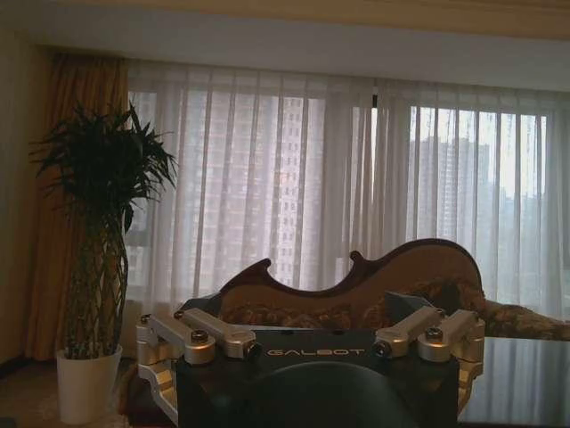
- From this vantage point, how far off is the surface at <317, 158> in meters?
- 2.83 m
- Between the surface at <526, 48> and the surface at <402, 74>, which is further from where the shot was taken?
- the surface at <402, 74>
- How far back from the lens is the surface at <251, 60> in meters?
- 2.56 m
